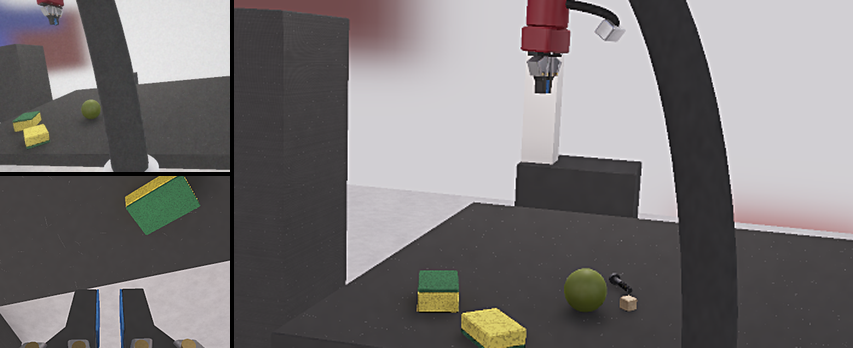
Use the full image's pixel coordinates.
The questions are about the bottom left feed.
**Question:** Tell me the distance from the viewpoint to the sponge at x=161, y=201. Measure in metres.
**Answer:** 0.423

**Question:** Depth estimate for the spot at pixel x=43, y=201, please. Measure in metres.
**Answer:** 0.459

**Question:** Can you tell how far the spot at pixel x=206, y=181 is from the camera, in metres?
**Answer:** 0.445

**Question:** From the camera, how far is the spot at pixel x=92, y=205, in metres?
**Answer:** 0.467

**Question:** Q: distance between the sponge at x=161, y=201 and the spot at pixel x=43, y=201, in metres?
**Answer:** 0.185

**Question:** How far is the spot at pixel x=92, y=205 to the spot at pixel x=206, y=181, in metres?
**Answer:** 0.182

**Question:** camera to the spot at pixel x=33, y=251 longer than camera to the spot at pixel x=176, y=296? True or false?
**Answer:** False.

